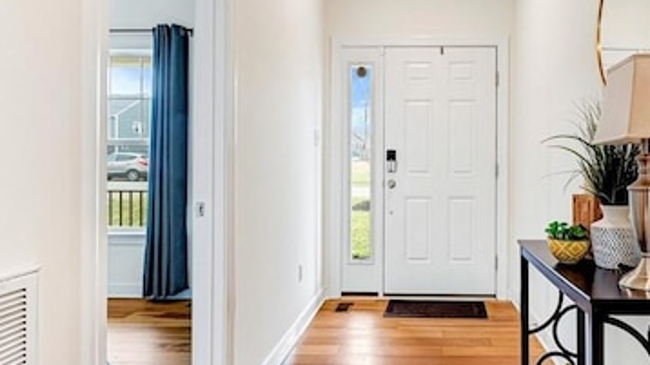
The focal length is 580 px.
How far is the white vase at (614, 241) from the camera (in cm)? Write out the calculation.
Edge pixels: (614, 205), (614, 270)
True size ≈ 21.1 cm
Size in pixels = 270 - 205 = 65 px
Depth = focal length · true size / size in pixels = 580 · 21.1 / 65 = 188.3 cm
